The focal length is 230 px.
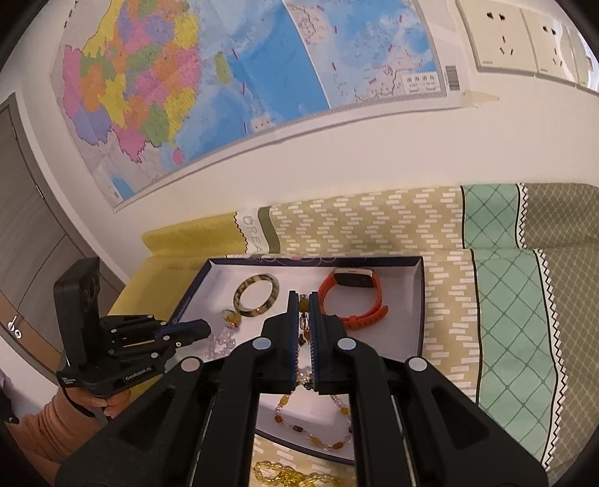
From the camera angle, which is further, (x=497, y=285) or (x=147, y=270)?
(x=147, y=270)

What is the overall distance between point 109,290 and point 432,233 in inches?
65.78

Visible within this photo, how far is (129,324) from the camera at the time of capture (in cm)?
19.1

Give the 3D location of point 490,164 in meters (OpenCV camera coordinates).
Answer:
(0.227, -0.092, 0.196)

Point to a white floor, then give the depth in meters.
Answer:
[378,337], 0.188 meters

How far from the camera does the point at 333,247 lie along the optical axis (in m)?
0.334

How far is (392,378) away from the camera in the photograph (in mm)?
61

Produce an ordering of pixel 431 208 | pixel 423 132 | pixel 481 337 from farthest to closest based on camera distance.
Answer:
pixel 431 208 > pixel 423 132 > pixel 481 337

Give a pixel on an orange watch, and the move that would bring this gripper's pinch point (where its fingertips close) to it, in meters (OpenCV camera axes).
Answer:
[354,299], offset (0.053, 0.024, 0.099)

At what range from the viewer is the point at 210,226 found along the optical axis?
1.370ft

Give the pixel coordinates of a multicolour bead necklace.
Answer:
[318,441]

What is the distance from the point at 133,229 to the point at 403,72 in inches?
32.81

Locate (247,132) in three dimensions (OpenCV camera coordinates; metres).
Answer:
(-0.073, -0.147, 0.281)

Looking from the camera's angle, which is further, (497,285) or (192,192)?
(192,192)

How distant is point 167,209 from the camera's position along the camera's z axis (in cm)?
47.4

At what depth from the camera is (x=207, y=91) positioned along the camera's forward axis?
0.246m

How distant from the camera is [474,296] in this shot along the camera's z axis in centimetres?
16.9

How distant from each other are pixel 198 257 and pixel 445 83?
48.1 centimetres

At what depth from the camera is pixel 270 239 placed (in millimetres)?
372

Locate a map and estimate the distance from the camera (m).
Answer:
(224, 86), 0.238 m

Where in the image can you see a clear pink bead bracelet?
(221, 343)

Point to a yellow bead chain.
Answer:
[288,476]

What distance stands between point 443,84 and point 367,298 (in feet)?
0.795
